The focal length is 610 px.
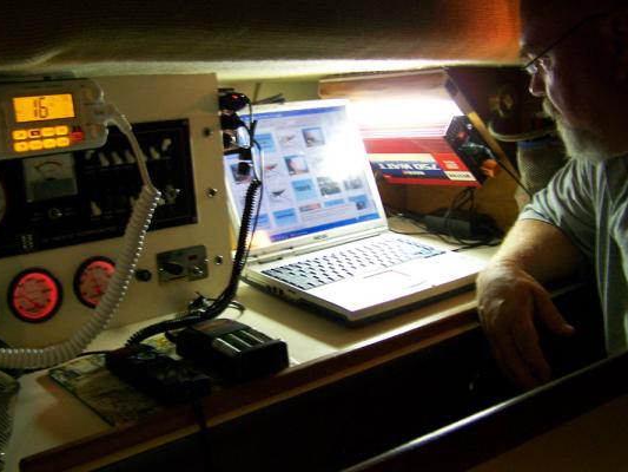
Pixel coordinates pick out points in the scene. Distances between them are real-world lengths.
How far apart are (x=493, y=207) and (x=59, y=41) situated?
1165 millimetres

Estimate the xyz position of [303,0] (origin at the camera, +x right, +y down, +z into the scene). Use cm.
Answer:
(-1, -27, 70)

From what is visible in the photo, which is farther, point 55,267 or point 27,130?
point 55,267

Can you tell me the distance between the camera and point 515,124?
1.38m

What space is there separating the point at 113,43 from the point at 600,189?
91cm

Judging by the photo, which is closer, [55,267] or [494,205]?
[55,267]

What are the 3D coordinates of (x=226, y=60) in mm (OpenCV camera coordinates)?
(-104, -208, 723)

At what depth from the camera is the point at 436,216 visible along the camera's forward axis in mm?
1484

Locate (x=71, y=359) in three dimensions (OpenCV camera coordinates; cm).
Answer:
(-33, 17, 83)

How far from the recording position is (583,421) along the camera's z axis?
66 centimetres

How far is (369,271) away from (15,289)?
1.90ft

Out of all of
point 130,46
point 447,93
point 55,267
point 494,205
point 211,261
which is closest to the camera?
point 130,46

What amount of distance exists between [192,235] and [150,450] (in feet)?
1.42

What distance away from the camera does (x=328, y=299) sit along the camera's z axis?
0.97 metres

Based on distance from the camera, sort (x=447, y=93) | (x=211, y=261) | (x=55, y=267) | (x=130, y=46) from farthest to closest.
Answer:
1. (x=447, y=93)
2. (x=211, y=261)
3. (x=55, y=267)
4. (x=130, y=46)

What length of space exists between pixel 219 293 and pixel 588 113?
70cm

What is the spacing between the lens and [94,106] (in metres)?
0.80

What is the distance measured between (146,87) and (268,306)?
0.42 m

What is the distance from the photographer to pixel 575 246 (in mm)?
1187

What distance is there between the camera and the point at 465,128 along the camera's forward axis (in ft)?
4.41

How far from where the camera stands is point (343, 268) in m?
1.13

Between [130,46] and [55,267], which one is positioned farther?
[55,267]

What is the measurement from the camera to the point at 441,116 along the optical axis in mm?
1370
